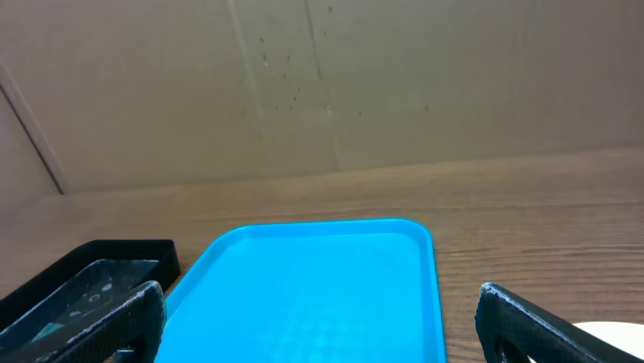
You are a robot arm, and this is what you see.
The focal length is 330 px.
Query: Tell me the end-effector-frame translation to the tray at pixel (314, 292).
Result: 0.2 inches left, then 7.3 inches down, then 7.8 inches forward
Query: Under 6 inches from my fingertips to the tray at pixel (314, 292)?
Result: no
